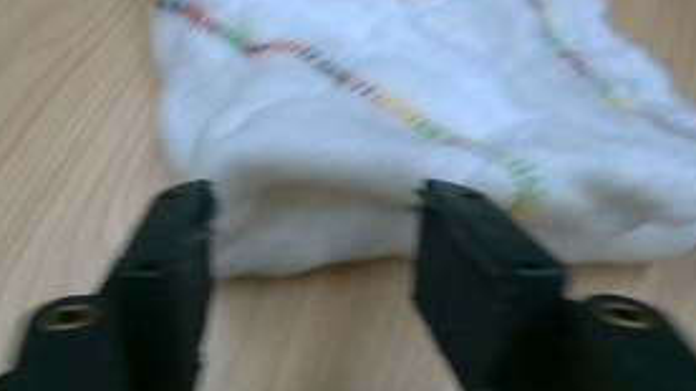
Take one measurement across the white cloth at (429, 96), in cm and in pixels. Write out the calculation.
Real span ≈ 16.4 cm
Opposite edges: (160, 108), (669, 87)
Apparent span = sqrt((669 - 160)^2 + (108 - 87)^2) = 509 px
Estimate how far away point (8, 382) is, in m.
0.06
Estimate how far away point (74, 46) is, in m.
0.21
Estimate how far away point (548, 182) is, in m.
0.12
